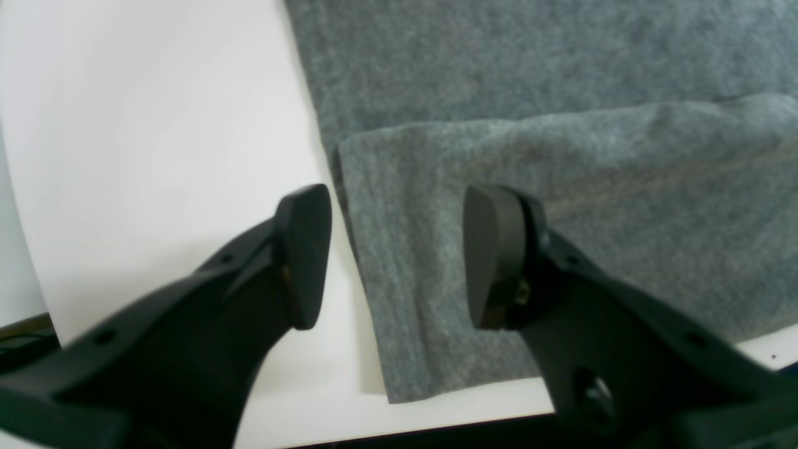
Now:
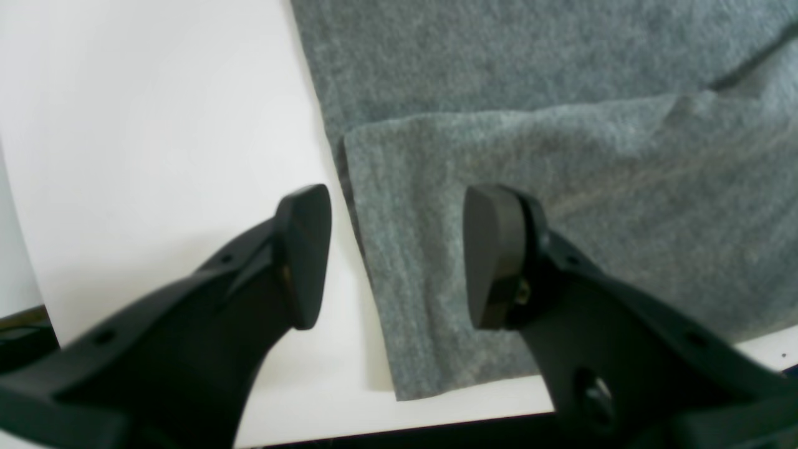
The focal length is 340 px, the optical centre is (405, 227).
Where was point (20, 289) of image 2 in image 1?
[21, 296]
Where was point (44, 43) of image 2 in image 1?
[51, 54]
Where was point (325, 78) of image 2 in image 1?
[321, 89]
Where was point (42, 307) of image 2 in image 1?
[44, 314]
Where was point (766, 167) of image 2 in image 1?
[747, 175]
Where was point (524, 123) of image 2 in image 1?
[511, 132]
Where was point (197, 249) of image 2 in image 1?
[197, 253]
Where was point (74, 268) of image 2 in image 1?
[77, 272]
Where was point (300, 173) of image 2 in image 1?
[295, 179]
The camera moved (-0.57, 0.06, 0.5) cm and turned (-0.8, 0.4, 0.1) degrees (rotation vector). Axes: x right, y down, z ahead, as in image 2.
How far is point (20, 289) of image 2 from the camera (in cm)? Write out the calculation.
Match in image 1: (21, 296)
Lens distortion: too large to triangulate
Depth ≈ 26.4 cm
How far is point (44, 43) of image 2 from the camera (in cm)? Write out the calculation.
Match in image 1: (51, 54)
Lens distortion: too large to triangulate
Depth ≈ 23.2 cm
